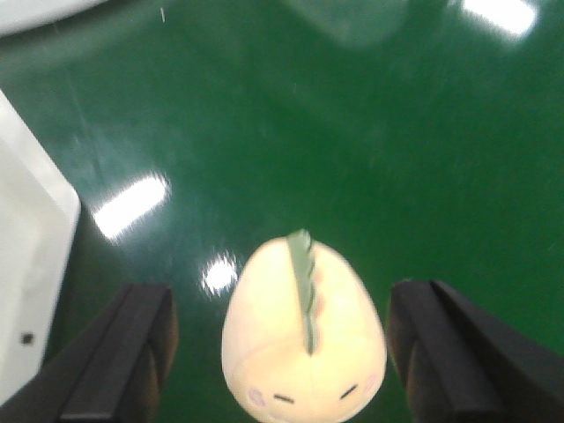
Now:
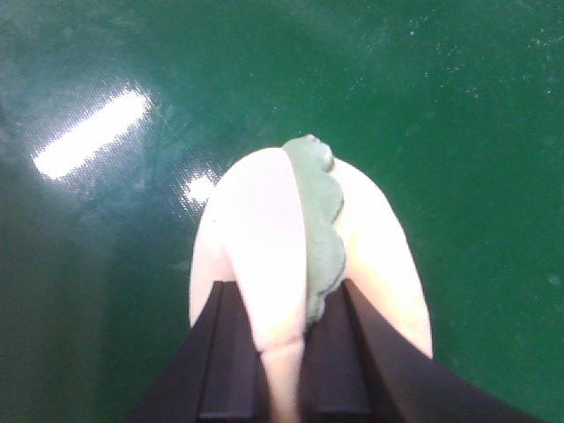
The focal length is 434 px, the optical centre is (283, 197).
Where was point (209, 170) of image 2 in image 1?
[235, 257]
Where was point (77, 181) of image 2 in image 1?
[150, 267]
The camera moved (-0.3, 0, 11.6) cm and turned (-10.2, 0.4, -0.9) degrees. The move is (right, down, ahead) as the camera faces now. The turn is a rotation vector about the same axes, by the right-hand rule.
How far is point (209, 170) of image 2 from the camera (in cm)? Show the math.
Match in image 1: (235, 257)
Lens distortion: small
With the camera's turn undone = (235, 257) rotated by (10.2, -0.4, 0.9) degrees = (232, 179)
Parallax in x = 232 − 209 = 23 px
Pixels from centre = 232 − 283 = -51 px
Depth = (focal length × move right − pixels from centre × move ahead) ÷ parallax = (434 × (-0.3) − (-51) × 11.6) ÷ 23 = (-130.2 − (-591.6)) ÷ 23 = 461.4 ÷ 23 = 20.1 cm
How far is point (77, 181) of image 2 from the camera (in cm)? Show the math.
Match in image 1: (150, 267)
Lens distortion: small
With the camera's turn undone = (150, 267) rotated by (10.2, -0.4, 0.9) degrees = (148, 187)
Parallax in x = 148 − 77 = 71 px
Pixels from centre = 148 − 283 = -135 px
Depth = (focal length × move right − pixels from centre × move ahead) ÷ parallax = (434 × (-0.3) − (-135) × 11.6) ÷ 71 = (-130.2 − (-1566)) ÷ 71 = 1435.8 ÷ 71 = 20.2 cm
